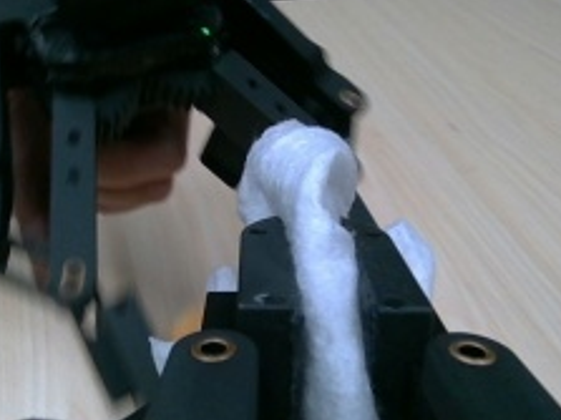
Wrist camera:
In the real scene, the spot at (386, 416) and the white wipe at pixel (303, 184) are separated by 42 mm, point to point.
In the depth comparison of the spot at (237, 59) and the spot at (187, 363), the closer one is the spot at (187, 363).
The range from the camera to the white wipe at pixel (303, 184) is 101 mm.
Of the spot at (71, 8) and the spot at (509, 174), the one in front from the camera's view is the spot at (71, 8).
